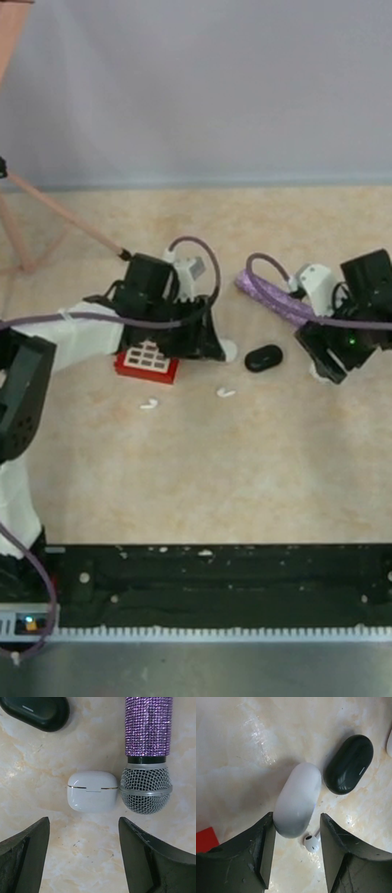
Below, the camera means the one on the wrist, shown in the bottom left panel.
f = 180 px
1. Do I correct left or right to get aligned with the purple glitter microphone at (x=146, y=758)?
Right.
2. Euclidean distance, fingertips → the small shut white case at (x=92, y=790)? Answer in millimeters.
Approx. 40 millimeters.
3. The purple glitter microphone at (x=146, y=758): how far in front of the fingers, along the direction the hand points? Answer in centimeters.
Approx. 4.4 centimeters.
